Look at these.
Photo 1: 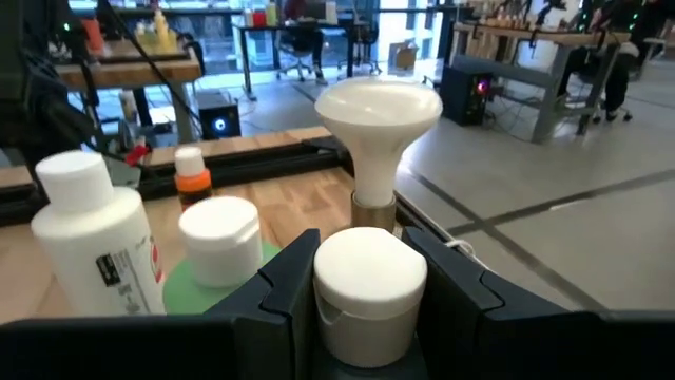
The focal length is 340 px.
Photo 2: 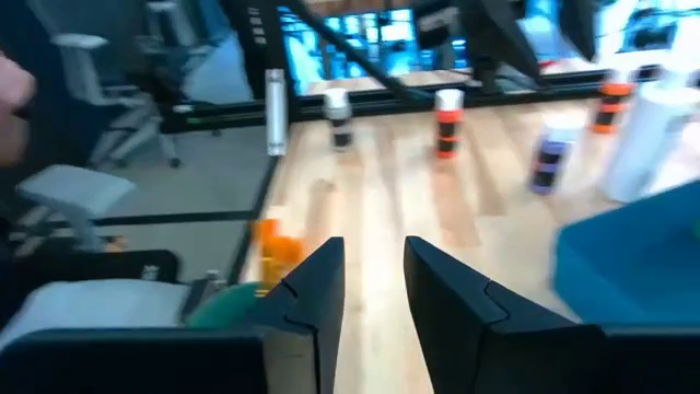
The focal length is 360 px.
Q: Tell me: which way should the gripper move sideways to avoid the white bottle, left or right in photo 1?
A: right
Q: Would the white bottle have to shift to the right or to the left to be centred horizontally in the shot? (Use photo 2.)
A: left
